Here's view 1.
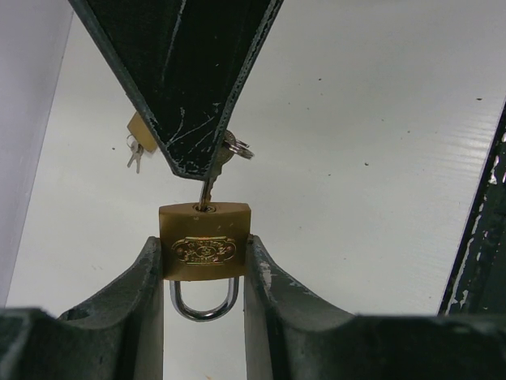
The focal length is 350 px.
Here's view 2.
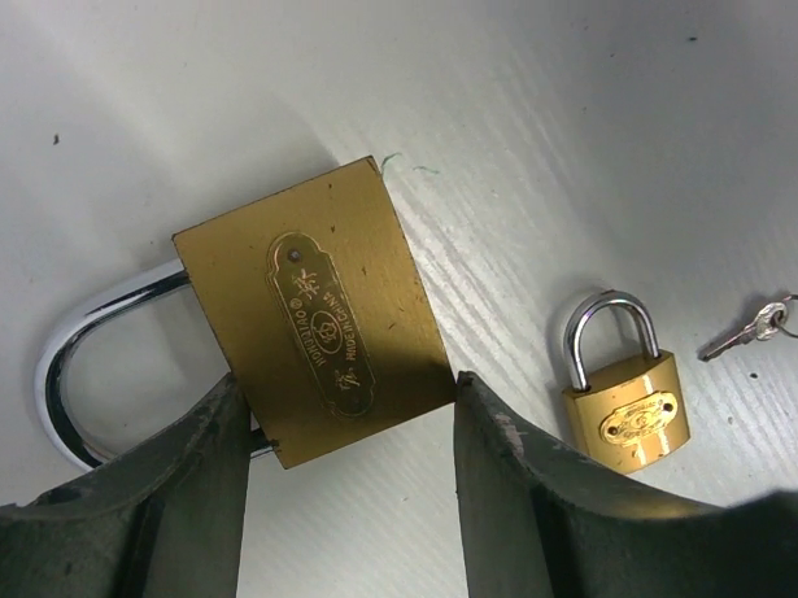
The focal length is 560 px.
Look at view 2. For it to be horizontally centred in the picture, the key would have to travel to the left.
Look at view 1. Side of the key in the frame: left.
